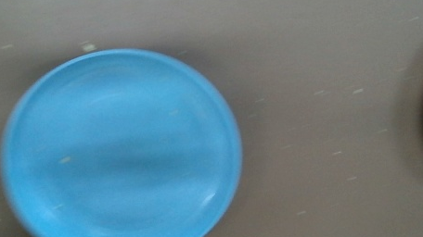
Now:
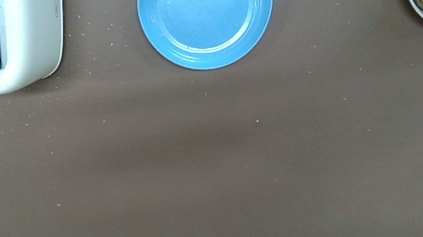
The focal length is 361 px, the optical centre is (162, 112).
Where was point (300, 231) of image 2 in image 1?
out of view
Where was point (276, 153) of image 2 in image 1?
out of view
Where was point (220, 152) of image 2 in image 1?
out of view
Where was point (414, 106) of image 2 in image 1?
out of view
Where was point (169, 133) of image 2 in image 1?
out of view
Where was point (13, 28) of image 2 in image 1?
out of view
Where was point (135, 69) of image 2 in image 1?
out of view
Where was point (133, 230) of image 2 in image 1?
out of view
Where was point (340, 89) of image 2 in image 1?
out of view
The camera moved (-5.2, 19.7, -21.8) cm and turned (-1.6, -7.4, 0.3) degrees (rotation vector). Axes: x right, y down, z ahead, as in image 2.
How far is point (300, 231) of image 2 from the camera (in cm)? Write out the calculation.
Match in image 1: out of view, so can't triangulate
Depth ≈ 66.2 cm
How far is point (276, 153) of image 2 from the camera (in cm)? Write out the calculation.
Match in image 1: out of view, so can't triangulate
Depth ≈ 61.9 cm
